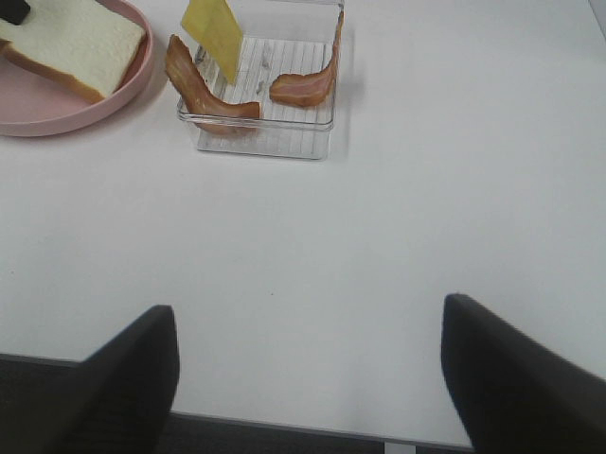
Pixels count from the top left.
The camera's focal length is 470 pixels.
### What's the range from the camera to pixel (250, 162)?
approximately 43 cm

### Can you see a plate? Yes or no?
yes

